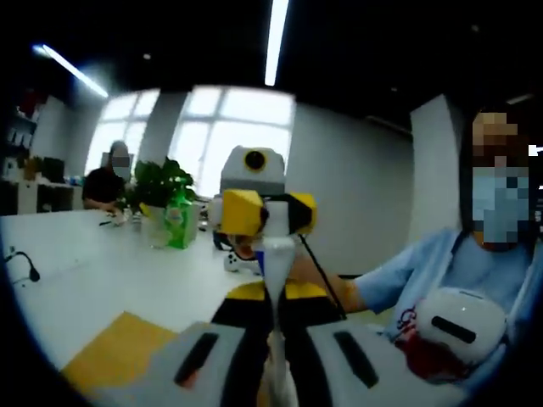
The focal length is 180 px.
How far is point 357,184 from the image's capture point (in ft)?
8.15

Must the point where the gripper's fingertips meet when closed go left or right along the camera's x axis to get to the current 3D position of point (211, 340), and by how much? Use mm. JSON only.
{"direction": "left", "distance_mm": 22}

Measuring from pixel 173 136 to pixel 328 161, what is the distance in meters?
2.36

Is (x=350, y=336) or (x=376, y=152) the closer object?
(x=350, y=336)

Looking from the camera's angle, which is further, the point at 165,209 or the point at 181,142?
the point at 181,142

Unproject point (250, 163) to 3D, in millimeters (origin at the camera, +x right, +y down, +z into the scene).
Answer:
(-29, -43, 197)

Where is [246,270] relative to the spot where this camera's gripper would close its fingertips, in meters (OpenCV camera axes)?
(-0.093, 0.171, 0.410)

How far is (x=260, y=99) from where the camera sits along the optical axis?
7.817 ft

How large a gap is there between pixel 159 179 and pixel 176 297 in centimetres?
58.7

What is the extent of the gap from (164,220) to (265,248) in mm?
652

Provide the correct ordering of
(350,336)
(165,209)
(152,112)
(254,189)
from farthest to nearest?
(152,112), (165,209), (254,189), (350,336)

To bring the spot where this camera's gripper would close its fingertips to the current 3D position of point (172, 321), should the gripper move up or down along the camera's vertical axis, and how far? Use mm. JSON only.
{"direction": "down", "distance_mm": 153}

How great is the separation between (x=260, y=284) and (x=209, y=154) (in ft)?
8.21

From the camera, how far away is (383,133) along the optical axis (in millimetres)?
2526

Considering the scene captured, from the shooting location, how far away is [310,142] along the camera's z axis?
2441mm

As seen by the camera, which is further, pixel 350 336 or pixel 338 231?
pixel 338 231

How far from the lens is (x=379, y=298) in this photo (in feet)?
0.98

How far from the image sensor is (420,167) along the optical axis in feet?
5.61

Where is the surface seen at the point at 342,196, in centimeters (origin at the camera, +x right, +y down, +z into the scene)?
(96.8, -7.1, 246.8)

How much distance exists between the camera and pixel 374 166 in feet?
8.22

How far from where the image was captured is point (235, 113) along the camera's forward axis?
2.35 m

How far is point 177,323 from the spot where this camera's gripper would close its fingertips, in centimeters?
23.9

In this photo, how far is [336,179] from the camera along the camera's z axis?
2.46 metres

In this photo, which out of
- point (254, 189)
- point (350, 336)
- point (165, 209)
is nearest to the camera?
point (350, 336)

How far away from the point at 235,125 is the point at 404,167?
294.5cm

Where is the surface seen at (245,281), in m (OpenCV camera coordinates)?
(-0.084, 0.223, 0.448)

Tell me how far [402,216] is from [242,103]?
3263 mm
